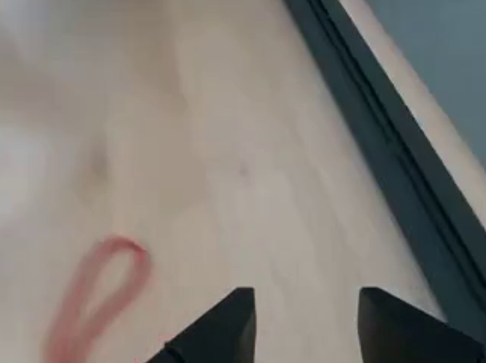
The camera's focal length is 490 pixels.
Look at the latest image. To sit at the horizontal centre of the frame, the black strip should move left.
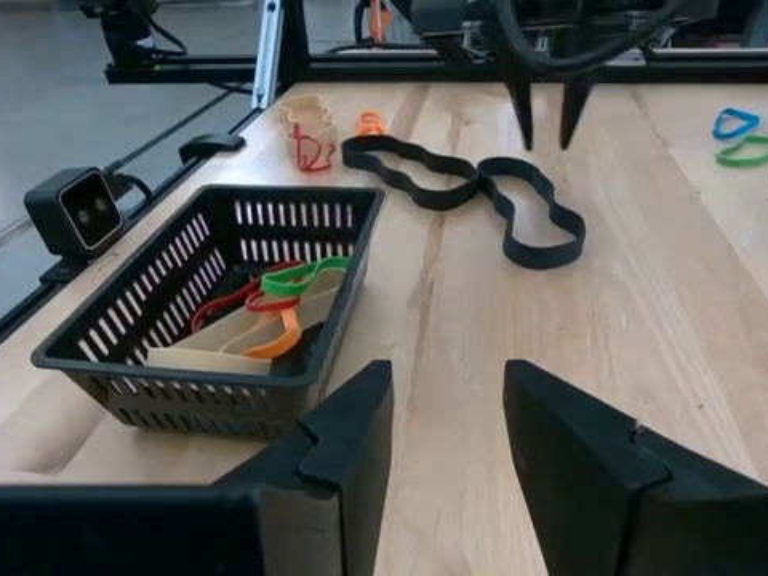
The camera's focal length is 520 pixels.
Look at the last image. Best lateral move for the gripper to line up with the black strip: right.
